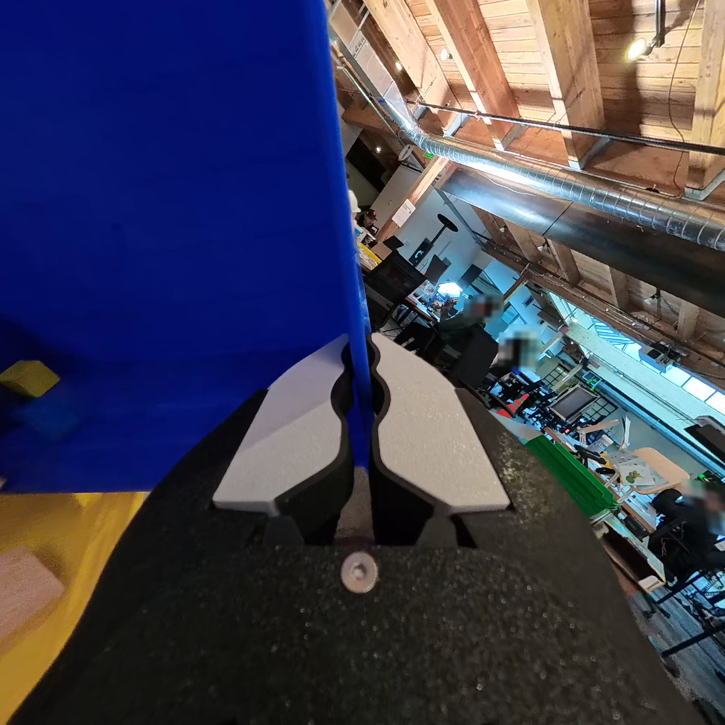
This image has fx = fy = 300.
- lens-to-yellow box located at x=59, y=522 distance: 22.6 cm.
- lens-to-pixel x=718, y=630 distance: 229.5 cm.
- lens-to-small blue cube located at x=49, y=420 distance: 19.8 cm.
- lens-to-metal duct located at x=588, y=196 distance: 317.5 cm.
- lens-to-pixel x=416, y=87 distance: 498.9 cm.
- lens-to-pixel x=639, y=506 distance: 202.2 cm.
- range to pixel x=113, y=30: 12.5 cm.
